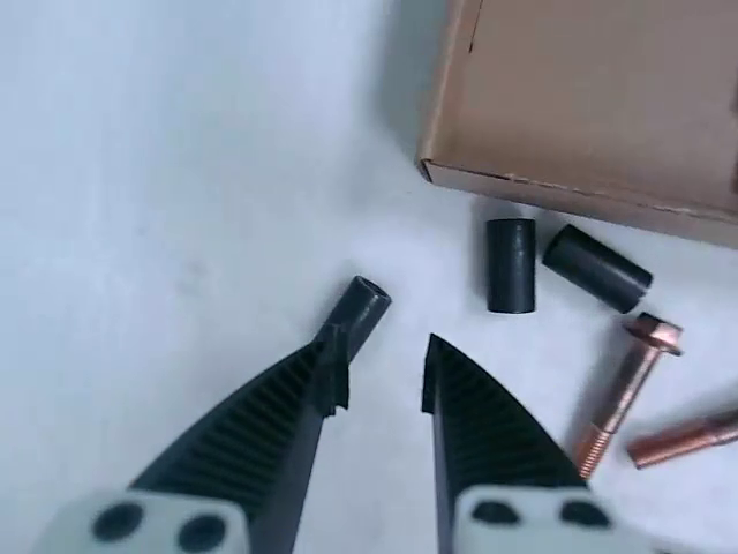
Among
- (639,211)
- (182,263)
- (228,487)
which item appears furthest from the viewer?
(182,263)

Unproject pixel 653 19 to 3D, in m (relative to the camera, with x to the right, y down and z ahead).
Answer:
(0.098, -0.092, 0.186)

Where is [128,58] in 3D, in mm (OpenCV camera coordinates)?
(-109, -95, 227)

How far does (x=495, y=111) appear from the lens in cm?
19.7

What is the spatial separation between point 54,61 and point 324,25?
0.127 m

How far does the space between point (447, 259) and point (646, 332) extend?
2.92 inches

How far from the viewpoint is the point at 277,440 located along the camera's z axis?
0.319 ft

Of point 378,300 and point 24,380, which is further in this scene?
point 24,380

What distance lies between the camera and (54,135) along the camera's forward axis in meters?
0.236

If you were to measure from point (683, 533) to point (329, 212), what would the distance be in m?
0.182

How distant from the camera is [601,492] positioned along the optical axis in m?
0.198

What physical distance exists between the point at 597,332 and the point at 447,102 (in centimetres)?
10.2

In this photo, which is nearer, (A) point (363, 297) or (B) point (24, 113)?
(A) point (363, 297)

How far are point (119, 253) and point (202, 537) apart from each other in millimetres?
190

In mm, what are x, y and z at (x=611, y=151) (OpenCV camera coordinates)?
(85, -46, 190)

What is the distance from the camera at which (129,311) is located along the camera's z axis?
0.233m

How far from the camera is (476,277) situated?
20.3 cm

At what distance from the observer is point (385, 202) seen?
20.9 centimetres

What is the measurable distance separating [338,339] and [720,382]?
0.146 metres

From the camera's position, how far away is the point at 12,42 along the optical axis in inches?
9.35

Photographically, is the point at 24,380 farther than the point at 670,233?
Yes

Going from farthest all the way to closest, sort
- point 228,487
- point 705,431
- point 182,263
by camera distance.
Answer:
point 182,263 > point 705,431 > point 228,487

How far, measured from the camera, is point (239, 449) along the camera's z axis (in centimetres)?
9.4
